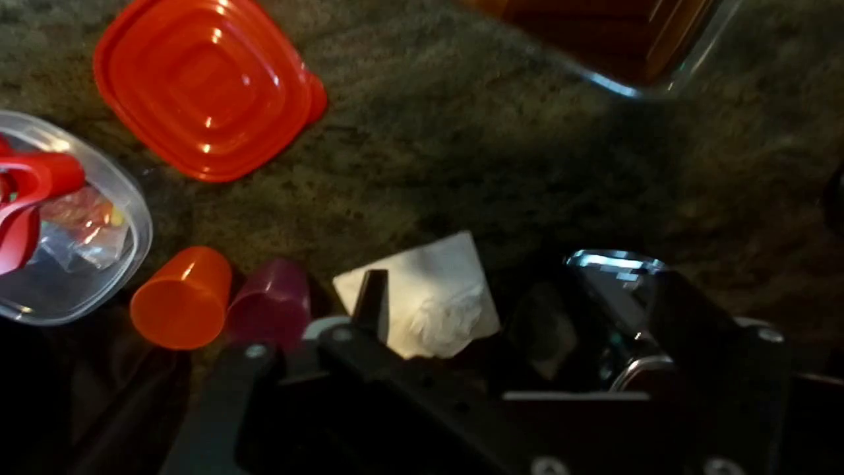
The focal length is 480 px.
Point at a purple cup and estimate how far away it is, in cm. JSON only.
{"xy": [271, 299], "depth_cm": 43.3}
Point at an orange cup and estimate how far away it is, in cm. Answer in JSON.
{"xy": [181, 299], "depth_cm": 47.7}
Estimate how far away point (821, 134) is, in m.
0.53
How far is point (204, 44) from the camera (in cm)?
40.7
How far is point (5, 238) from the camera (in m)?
0.34
